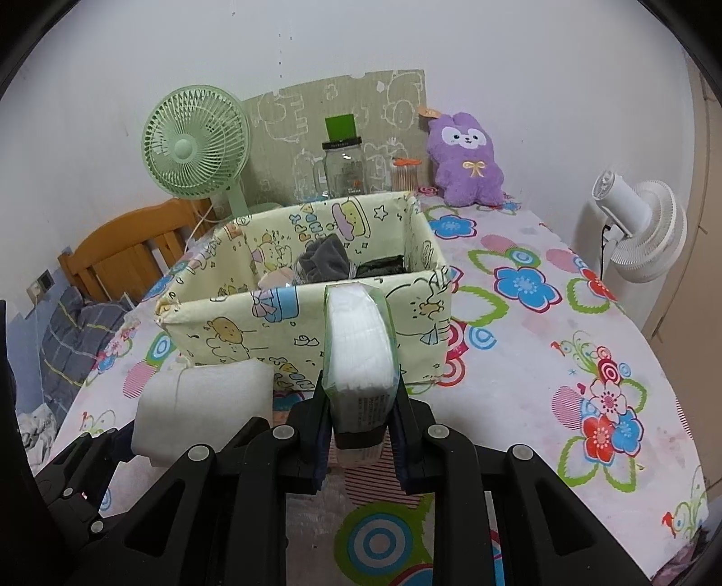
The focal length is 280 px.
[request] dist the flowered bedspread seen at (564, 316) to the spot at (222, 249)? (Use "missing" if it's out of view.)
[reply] 35.0 cm
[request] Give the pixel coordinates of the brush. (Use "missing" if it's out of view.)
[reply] missing
